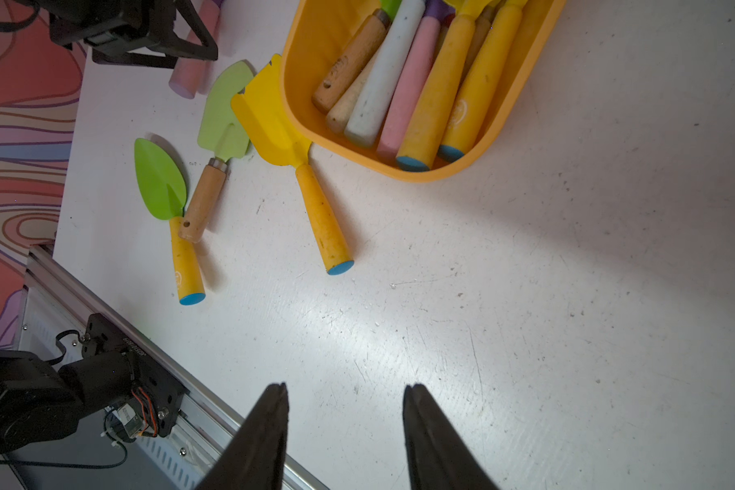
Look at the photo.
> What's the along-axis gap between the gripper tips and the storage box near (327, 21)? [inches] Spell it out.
nine inches
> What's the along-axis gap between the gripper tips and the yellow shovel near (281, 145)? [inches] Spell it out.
nine inches
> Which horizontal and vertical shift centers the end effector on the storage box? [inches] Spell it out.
one inch to the left; six inches up
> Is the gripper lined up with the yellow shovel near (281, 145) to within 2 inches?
no
